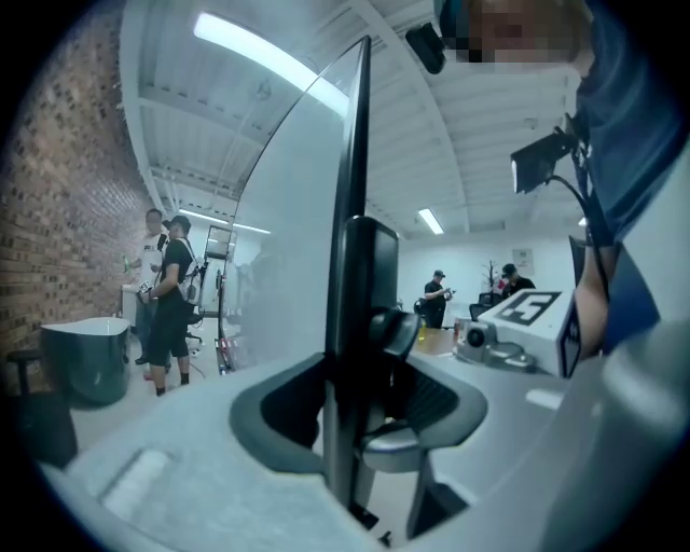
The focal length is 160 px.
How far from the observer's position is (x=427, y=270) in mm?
3459

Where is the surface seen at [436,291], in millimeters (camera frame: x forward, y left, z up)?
(2480, -1441, -295)

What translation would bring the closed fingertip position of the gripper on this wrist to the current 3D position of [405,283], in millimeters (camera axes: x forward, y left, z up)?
(3614, -1350, -166)

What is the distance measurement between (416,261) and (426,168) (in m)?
2.222

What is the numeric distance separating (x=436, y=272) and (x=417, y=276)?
965 mm

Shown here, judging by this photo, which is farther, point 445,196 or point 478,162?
point 445,196

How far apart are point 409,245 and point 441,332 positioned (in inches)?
109.99

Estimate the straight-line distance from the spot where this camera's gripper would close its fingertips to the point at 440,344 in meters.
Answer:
1.293

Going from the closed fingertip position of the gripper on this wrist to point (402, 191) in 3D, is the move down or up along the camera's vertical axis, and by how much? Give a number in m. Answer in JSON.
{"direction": "up", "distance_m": 1.409}

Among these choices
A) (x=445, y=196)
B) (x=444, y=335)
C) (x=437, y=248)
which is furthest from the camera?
(x=437, y=248)

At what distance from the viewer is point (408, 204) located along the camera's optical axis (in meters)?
2.778

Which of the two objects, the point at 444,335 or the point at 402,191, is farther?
the point at 402,191

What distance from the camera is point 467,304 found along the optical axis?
108.91 inches

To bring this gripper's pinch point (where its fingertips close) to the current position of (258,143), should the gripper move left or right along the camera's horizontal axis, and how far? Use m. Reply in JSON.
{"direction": "left", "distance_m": 0.990}

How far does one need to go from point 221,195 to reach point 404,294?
14.076 feet

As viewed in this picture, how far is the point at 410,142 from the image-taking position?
1468 millimetres

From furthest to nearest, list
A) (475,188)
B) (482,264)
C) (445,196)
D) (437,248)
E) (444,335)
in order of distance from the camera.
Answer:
(437,248)
(482,264)
(445,196)
(475,188)
(444,335)

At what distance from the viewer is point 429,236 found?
11.739 feet

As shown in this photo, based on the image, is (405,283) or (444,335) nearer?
(444,335)

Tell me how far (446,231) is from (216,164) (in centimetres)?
455.8

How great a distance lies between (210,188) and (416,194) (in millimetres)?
3587

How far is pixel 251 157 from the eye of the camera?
1712 millimetres

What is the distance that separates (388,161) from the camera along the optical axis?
5.949ft

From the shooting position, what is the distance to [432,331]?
5.048ft

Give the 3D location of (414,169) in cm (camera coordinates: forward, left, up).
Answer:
(188.9, -89.1, 141.4)

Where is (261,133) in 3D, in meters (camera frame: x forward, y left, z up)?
(1.334, 0.973, 1.572)

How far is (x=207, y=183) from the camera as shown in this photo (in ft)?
6.721
